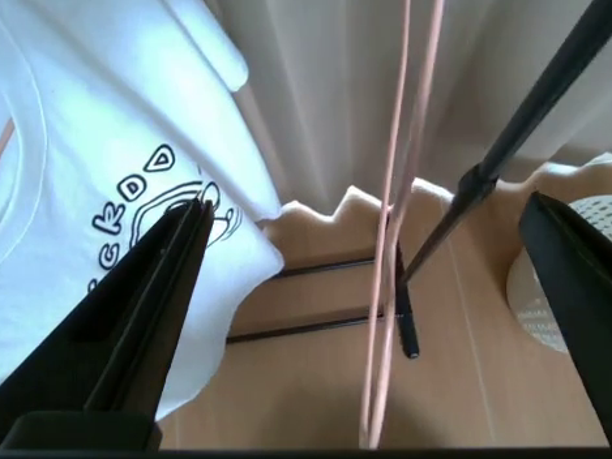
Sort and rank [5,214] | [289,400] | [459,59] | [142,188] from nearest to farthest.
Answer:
1. [5,214]
2. [142,188]
3. [459,59]
4. [289,400]

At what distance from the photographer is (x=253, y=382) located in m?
1.189

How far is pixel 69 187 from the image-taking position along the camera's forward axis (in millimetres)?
360

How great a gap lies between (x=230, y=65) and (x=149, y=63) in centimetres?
14.8

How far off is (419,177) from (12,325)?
3.658ft

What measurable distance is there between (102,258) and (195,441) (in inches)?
35.77

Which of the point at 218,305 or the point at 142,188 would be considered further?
the point at 218,305

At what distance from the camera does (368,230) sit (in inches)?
50.63

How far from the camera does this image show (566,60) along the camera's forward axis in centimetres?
24.7

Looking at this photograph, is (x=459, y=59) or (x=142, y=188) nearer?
(x=142, y=188)

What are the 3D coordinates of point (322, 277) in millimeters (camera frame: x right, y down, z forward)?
(52, 138, 1254)

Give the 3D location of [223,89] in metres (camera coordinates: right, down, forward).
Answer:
(-0.098, -0.169, 0.523)

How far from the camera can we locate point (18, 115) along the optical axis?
0.970 ft

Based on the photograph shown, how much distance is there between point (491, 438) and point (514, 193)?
710 mm

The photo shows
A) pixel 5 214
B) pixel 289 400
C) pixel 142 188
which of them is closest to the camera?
pixel 5 214

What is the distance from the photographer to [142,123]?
39.9cm

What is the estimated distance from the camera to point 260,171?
70.9 cm

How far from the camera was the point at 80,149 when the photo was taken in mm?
355

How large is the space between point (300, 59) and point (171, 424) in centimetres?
102.1

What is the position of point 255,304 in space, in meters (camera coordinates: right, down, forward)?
(-0.143, 0.215, 1.245)

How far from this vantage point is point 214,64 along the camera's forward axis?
0.500 meters

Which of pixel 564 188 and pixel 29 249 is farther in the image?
pixel 564 188

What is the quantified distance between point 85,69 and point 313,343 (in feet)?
3.265
